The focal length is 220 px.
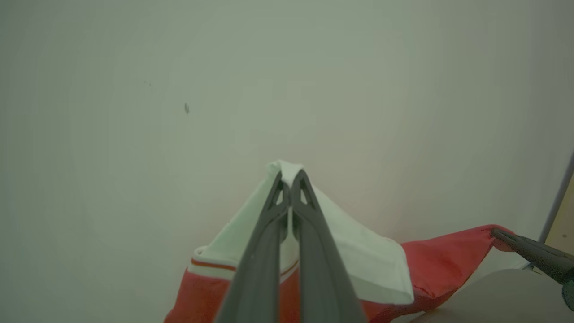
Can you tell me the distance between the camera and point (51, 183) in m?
0.169

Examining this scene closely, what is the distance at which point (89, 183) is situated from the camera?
181mm

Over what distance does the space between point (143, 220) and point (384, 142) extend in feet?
1.034

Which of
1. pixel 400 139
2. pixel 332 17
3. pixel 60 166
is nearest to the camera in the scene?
pixel 60 166

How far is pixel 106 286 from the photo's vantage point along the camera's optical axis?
20.2 cm

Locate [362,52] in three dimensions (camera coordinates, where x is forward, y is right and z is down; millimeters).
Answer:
(270, 92, -149)

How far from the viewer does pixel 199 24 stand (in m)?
0.192

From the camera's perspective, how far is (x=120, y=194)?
193mm

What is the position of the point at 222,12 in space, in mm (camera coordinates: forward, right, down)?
(197, -62, -148)

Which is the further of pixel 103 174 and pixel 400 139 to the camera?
pixel 400 139

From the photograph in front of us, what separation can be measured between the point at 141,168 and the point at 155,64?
92 mm

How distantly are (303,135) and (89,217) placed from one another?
8.85 inches

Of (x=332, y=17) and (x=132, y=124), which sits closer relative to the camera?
(x=132, y=124)

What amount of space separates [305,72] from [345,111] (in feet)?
0.237

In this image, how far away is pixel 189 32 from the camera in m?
0.190

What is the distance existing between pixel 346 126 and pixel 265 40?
140 millimetres

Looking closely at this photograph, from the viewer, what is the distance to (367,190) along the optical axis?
0.324m

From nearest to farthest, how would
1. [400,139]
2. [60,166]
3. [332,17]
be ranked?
[60,166] → [332,17] → [400,139]

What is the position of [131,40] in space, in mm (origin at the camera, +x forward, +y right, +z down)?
(173, -131, -109)

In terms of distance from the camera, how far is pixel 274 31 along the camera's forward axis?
0.723 ft

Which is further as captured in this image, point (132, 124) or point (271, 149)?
point (271, 149)

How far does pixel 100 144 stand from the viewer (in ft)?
0.587

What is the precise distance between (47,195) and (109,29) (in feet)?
0.478
